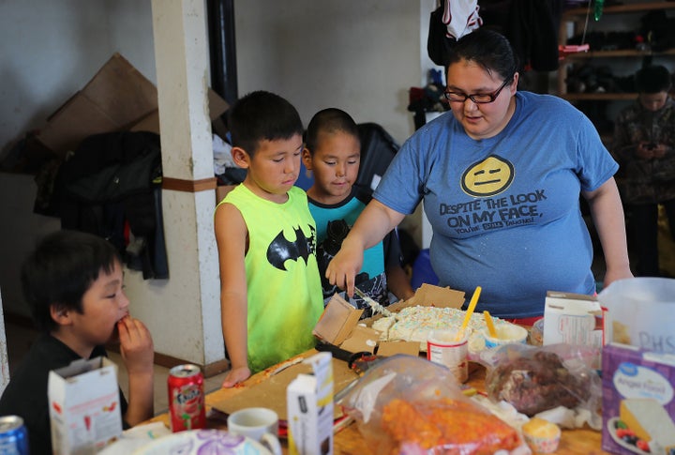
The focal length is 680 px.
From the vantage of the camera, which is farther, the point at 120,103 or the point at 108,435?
the point at 120,103

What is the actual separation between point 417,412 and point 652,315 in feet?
1.49

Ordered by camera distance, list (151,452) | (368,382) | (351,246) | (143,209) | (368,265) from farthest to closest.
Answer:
(143,209) > (368,265) > (351,246) > (368,382) > (151,452)

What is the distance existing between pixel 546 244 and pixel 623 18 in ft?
16.7

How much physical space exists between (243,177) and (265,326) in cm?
221

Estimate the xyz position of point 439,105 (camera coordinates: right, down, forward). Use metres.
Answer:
(0.67, -0.81, 4.54)

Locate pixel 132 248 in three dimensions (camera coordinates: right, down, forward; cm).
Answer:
(-117, 12, 392)

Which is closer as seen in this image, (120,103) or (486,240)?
(486,240)

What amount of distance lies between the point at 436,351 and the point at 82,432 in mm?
733

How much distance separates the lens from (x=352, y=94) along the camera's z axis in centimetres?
514

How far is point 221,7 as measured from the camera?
194 inches

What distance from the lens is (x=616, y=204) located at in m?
2.04

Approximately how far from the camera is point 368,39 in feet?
16.2

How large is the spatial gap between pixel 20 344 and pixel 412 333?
3.76 meters

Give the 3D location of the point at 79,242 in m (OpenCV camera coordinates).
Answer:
(-0.55, 0.03, 1.45)

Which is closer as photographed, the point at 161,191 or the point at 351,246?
the point at 351,246

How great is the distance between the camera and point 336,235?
2.22m

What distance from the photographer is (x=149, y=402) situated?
1459mm

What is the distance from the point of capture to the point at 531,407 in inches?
51.9

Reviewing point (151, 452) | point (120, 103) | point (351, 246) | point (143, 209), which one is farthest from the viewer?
point (120, 103)

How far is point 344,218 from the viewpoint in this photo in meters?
2.28

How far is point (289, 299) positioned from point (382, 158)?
2.83 metres

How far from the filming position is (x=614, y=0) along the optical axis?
5836 millimetres
